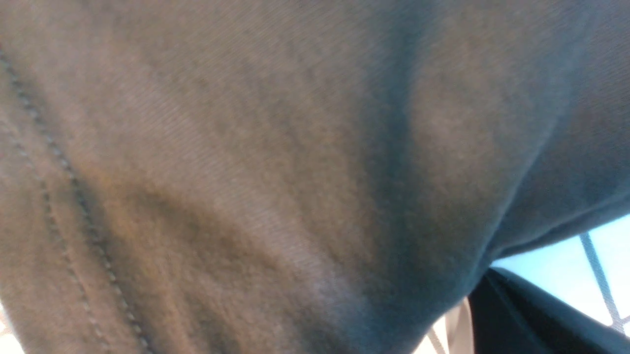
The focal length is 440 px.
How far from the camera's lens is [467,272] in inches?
3.86

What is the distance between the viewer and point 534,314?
91 millimetres

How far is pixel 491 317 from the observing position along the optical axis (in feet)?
0.301

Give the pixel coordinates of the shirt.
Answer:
(245, 172)

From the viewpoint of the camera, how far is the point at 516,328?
88 mm

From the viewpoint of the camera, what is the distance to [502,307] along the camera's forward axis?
0.094 meters

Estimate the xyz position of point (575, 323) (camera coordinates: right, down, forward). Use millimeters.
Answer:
(47, 26, 81)

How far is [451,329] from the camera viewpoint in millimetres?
115

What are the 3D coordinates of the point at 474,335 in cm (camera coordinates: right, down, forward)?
(3.2, 3.1, 9.2)

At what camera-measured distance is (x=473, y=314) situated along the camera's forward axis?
0.315 ft

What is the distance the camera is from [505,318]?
91 millimetres
